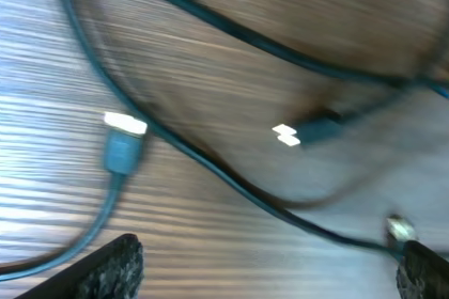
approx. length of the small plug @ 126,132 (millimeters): 26
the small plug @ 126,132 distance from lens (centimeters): 14.5
